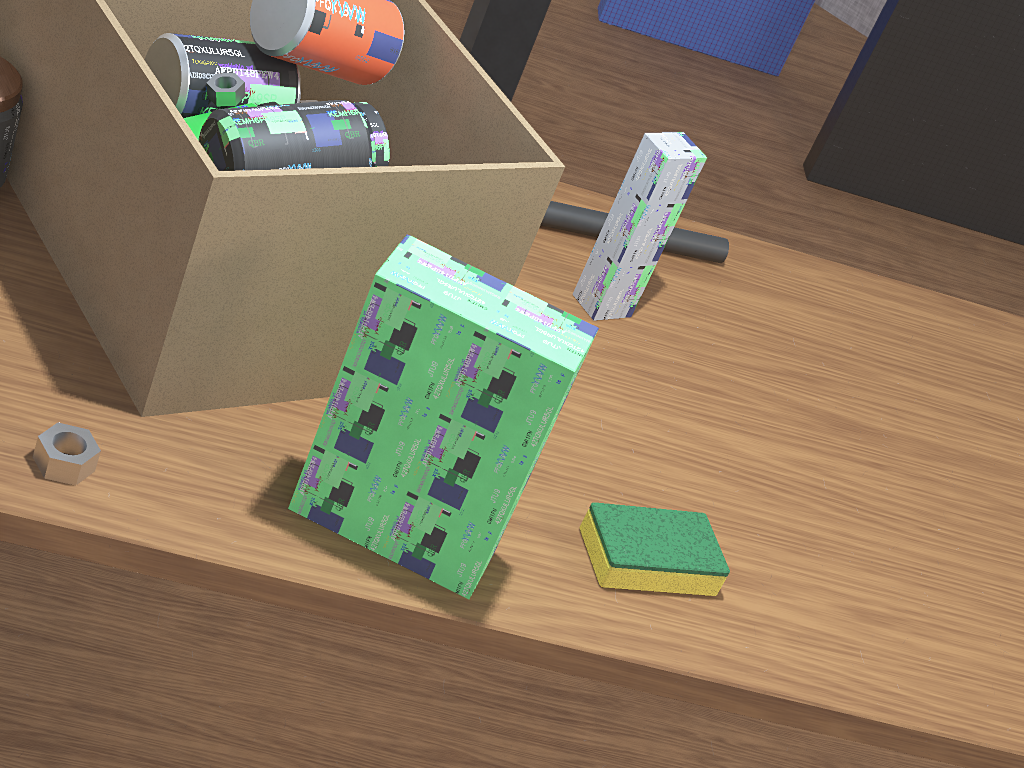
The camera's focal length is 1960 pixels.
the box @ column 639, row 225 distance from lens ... 1.70 m.
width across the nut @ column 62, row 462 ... 0.04 m.
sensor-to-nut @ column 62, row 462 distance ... 1.36 m.
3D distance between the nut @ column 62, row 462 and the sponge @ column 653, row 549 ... 0.45 m.
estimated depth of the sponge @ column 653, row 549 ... 1.50 m.
